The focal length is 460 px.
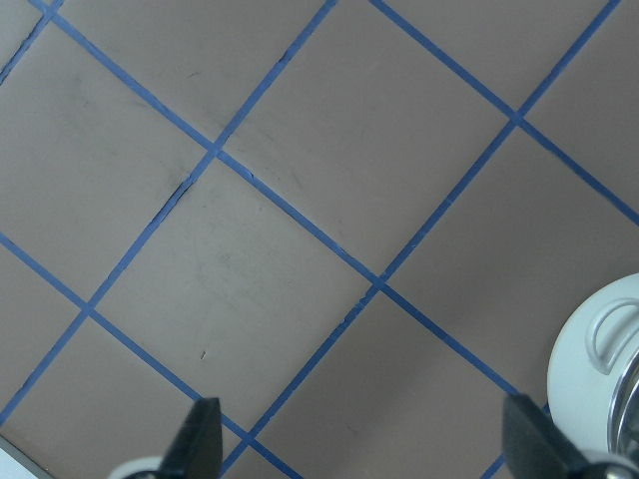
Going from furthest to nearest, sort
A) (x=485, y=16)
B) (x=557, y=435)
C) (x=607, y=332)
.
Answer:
(x=485, y=16), (x=607, y=332), (x=557, y=435)

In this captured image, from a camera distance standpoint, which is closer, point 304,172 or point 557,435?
point 557,435

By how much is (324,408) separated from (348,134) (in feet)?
1.03

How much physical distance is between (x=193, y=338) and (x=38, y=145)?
0.28m

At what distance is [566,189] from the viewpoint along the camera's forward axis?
510 millimetres

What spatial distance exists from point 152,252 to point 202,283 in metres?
0.07

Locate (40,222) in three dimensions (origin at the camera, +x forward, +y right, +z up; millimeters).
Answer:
(529, -326, 19)

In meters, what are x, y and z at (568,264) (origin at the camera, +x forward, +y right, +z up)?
(0.514, 0.273, -0.029)

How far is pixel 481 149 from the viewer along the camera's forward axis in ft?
1.67

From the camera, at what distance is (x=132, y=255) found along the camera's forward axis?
20.80 inches

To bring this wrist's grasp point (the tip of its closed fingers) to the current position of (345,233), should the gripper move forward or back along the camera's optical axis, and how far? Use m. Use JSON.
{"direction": "forward", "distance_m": 0.359}

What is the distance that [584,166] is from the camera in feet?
1.67

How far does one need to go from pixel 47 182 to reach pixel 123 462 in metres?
0.34

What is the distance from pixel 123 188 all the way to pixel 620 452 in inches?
21.95

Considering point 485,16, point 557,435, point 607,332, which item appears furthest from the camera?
point 485,16

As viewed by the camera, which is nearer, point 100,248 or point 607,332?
point 607,332

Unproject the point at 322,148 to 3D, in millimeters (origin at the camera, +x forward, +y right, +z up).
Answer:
(515, -1, 101)

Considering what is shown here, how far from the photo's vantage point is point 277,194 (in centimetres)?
52.0

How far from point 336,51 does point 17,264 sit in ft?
1.44

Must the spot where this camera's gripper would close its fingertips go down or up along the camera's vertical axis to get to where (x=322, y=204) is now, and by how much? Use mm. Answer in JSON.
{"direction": "up", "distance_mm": 97}

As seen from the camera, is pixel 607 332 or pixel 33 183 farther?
pixel 33 183

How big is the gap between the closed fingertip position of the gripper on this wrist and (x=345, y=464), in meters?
0.43

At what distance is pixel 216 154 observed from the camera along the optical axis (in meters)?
0.52

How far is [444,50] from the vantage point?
50.5cm

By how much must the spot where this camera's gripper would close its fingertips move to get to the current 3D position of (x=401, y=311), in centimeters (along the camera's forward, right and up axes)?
(36.2, 7.6, -2.4)

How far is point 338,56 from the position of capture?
0.51 metres

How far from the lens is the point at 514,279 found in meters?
0.52
